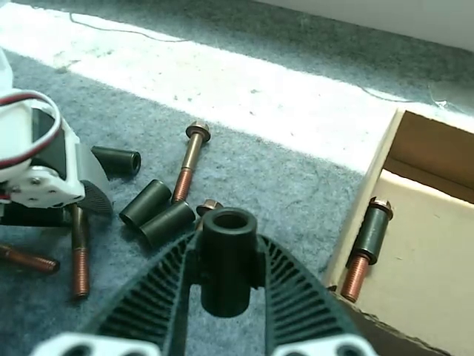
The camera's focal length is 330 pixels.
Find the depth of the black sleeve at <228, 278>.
Approximately 5 in.
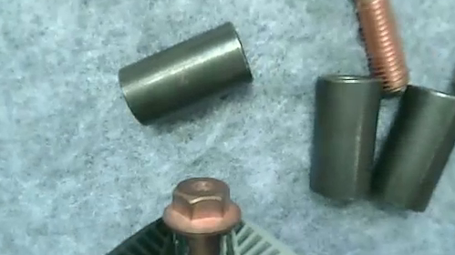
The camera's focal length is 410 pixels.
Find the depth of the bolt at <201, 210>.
Approximately 4 in.
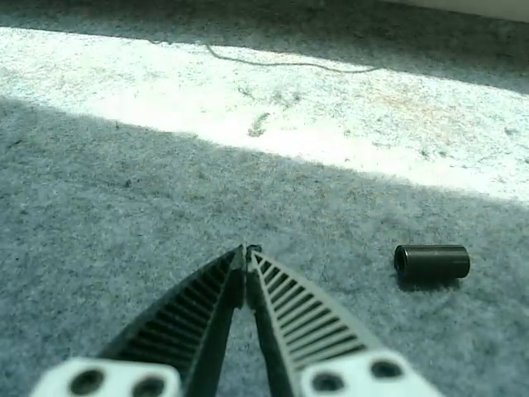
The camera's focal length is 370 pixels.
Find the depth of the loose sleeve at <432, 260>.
Approximately 8 in.
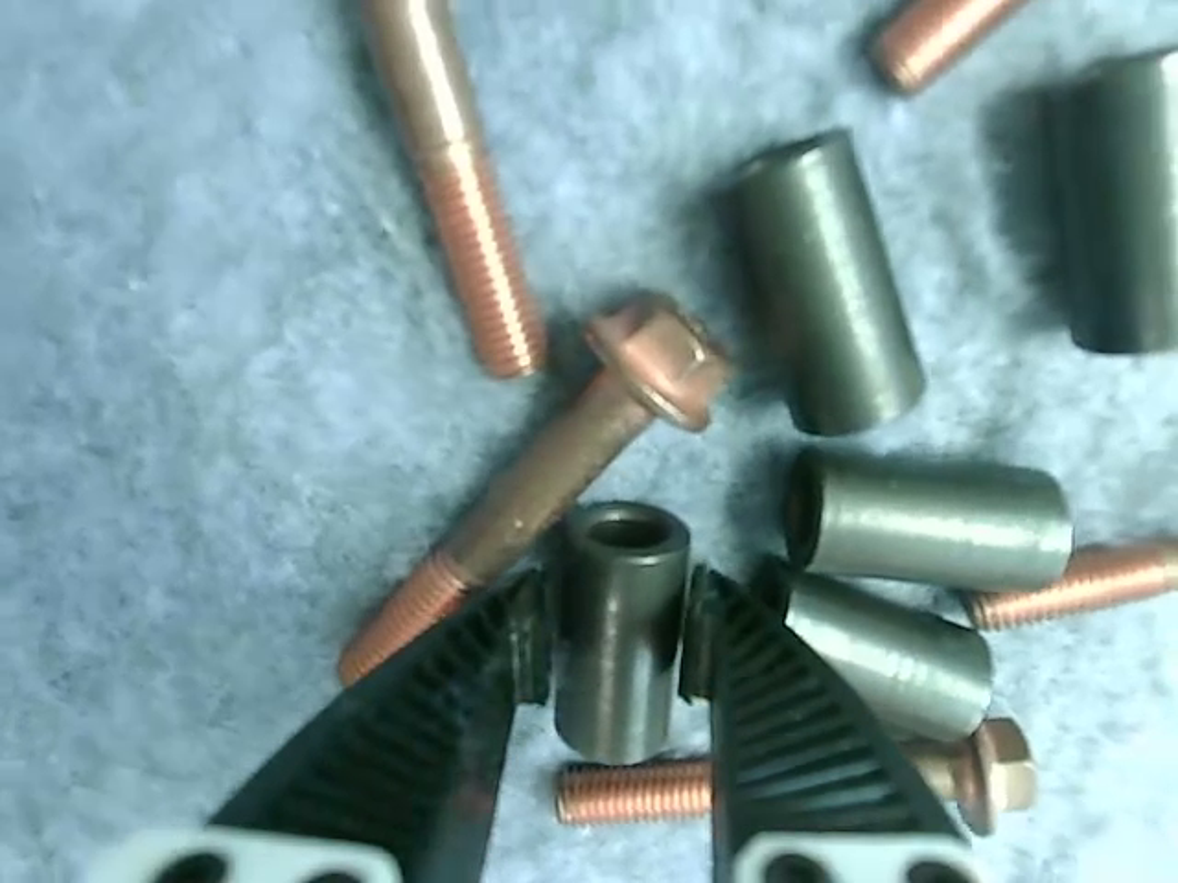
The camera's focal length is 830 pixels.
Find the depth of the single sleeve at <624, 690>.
Approximately 4 in.
